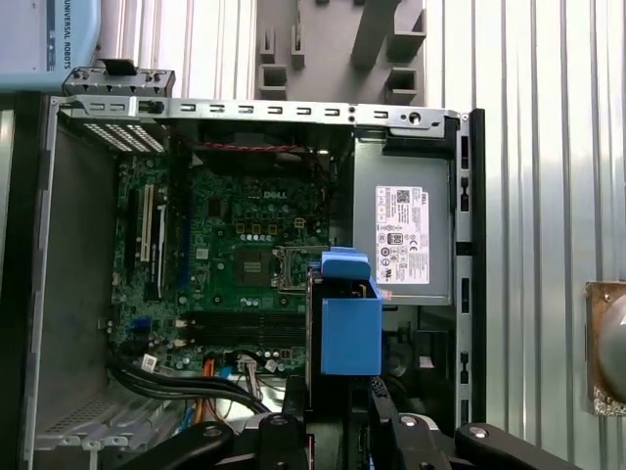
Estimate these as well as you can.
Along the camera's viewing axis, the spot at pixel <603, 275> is 470 millimeters out.
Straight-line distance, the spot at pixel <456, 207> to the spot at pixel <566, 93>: 320 millimeters.
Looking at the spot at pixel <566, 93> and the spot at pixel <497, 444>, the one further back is the spot at pixel <566, 93>.
